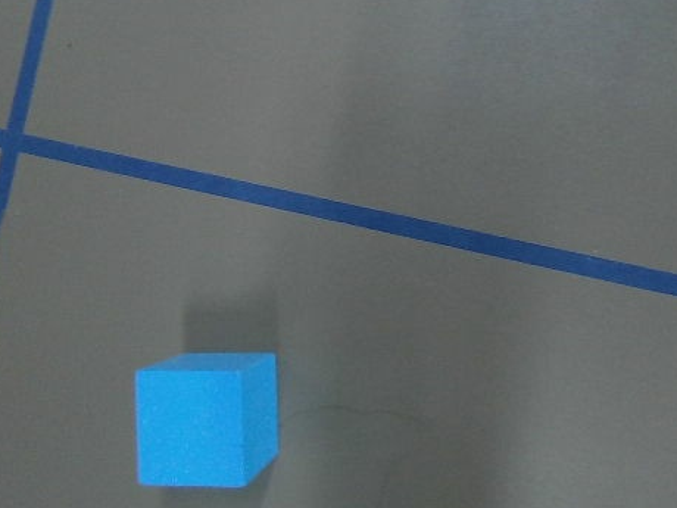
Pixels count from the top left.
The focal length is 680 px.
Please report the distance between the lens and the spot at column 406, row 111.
33 centimetres
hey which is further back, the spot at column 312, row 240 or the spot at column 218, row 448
the spot at column 312, row 240
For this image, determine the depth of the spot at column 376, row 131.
33 centimetres
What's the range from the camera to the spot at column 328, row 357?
34 centimetres
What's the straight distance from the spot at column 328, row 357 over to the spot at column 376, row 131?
11 centimetres
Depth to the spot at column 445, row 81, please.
33 centimetres
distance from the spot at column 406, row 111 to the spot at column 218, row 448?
18 centimetres
